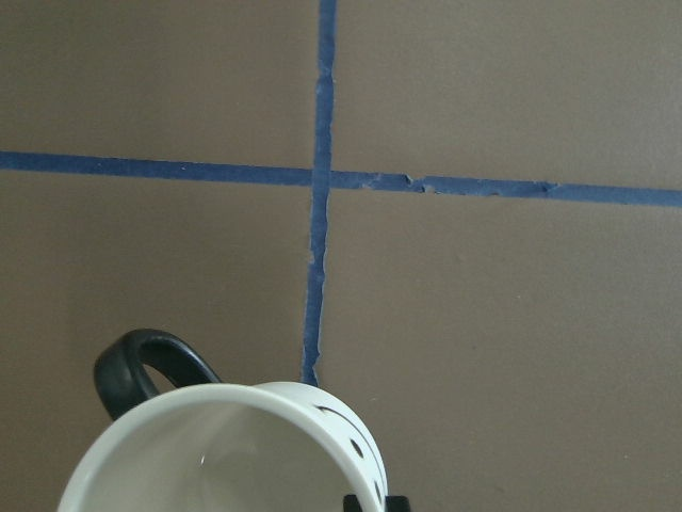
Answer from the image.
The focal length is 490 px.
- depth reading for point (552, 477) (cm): 24.6
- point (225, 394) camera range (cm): 14.3
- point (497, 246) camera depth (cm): 25.1
